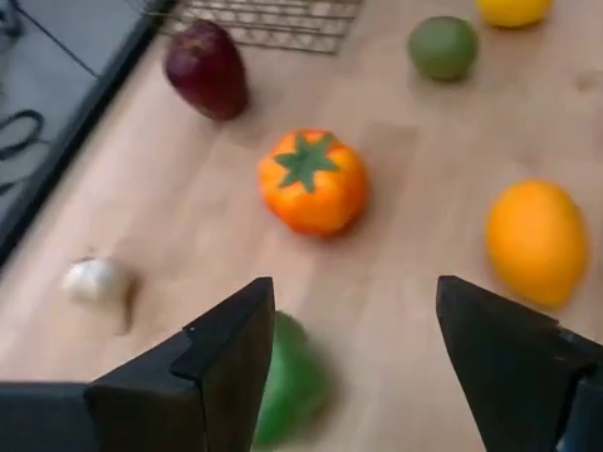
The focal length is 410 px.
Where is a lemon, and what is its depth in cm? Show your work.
Position in the image: (534, 226)
Edges: (512, 288), (564, 191)
Apparent size = sqrt((564 - 512)^2 + (288 - 191)^2) = 110 px
Physical size: about 6.6 cm
Distance = focal length * physical size / apparent size = 410 * 6.6 / 110 = 24.6 cm
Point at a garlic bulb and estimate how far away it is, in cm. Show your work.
Position in the image: (96, 283)
Edges: (94, 302), (101, 259)
Apparent size = sqrt((101 - 94)^2 + (302 - 259)^2) = 44 px
Physical size: about 3.4 cm
Distance = focal length * physical size / apparent size = 410 * 3.4 / 44 = 31.7 cm
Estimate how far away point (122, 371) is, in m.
0.061
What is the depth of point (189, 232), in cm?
35.8
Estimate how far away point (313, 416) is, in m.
0.268
